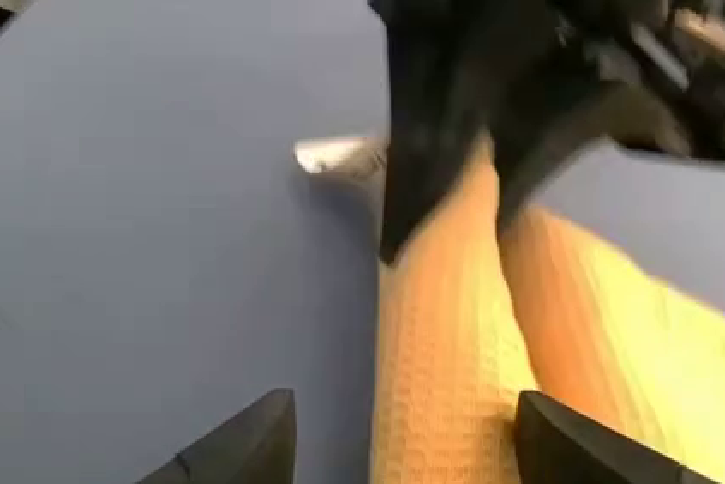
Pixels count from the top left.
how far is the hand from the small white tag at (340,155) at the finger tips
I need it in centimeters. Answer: approximately 11.6 centimeters
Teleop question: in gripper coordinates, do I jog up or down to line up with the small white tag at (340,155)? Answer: up
